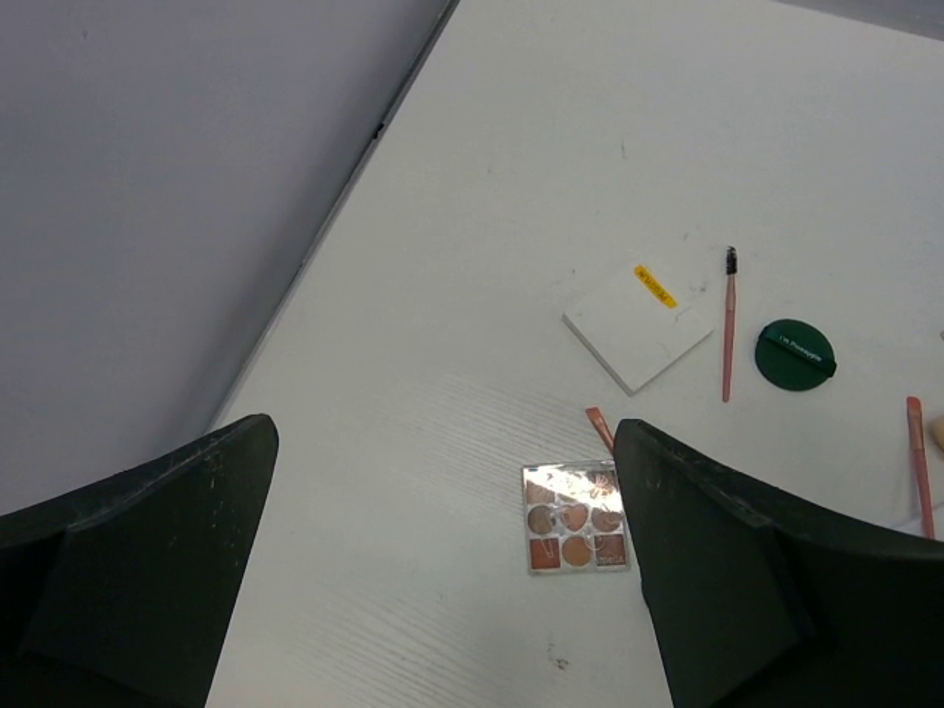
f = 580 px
Side of the green disc at x=795, y=356 the gripper is on (as seen in the image): left
For the white card at x=637, y=326 to line up with the gripper, a person would need to move it in this view to the left.
The palette at x=575, y=516 is out of line with the gripper, and to fix that it must be moved in the image to the left.
